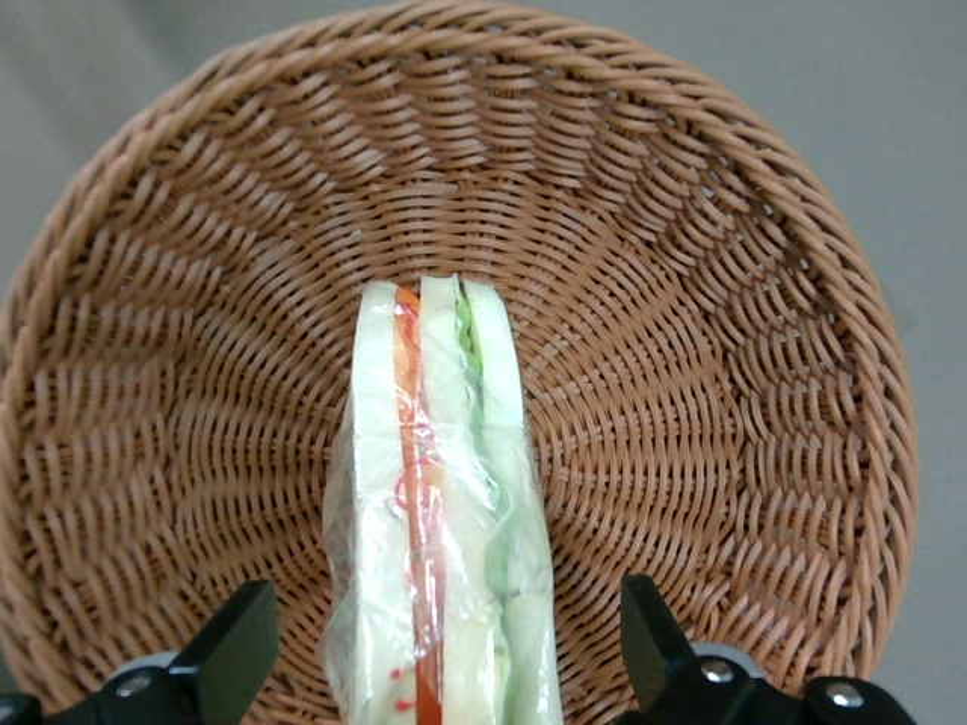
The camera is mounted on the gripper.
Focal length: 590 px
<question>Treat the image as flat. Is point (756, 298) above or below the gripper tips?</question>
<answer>above</answer>
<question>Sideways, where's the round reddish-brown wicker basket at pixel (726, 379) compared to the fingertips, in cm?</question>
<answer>10.4 centimetres to the right</answer>
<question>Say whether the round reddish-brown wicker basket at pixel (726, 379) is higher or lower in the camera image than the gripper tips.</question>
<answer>higher</answer>
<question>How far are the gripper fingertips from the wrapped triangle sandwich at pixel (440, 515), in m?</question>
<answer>0.026 metres</answer>
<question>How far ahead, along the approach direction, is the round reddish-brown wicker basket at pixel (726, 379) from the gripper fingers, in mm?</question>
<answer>67 millimetres</answer>
